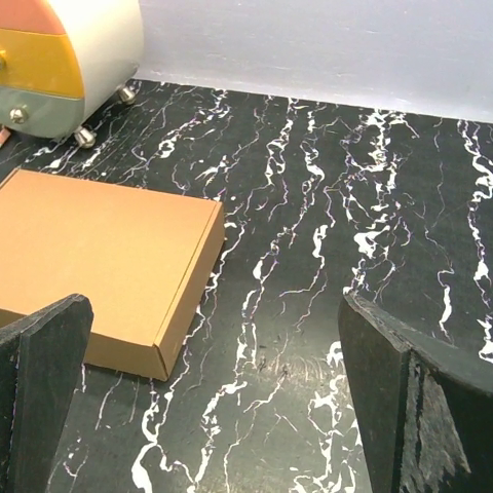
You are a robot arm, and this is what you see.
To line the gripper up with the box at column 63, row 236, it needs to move 16.5 centimeters left.
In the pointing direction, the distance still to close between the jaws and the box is 22.2 centimeters.
